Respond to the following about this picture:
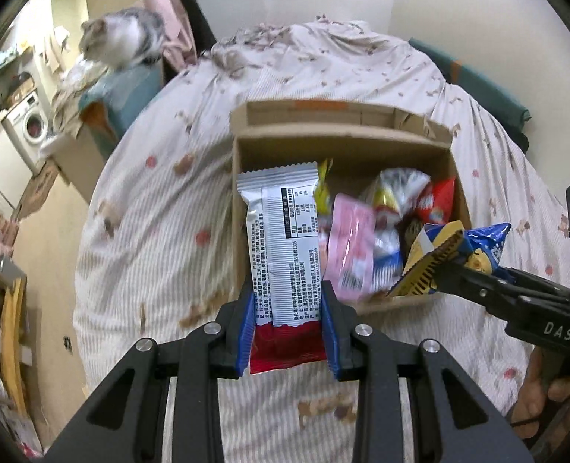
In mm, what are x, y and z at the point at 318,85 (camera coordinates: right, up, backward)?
(103, 452, -605)

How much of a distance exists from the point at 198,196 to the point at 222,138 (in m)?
0.124

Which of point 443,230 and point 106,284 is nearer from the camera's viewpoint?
point 443,230

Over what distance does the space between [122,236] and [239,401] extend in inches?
11.50

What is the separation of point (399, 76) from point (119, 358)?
1.096 m

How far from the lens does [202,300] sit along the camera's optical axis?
270 millimetres

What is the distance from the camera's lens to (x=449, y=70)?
770 millimetres

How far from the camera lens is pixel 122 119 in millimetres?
318

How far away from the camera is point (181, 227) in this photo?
1.032ft

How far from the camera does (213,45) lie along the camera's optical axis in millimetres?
853

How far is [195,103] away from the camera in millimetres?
475

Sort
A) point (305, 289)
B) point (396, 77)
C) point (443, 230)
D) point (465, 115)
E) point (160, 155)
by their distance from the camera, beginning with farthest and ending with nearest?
point (396, 77), point (465, 115), point (160, 155), point (443, 230), point (305, 289)

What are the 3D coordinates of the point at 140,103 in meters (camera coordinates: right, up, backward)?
(-0.340, 0.298, -0.398)

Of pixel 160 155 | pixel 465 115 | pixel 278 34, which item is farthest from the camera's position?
pixel 278 34

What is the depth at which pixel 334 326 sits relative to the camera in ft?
0.275

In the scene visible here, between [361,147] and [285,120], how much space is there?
7.21 inches

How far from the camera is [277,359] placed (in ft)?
0.338

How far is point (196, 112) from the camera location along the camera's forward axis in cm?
46.2

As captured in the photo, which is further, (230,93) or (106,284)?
(230,93)

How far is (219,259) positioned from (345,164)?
0.211 meters

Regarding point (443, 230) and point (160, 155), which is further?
point (160, 155)

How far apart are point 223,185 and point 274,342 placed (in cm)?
30.7

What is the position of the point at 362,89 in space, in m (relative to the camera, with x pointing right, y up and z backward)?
(0.237, 0.435, -0.579)
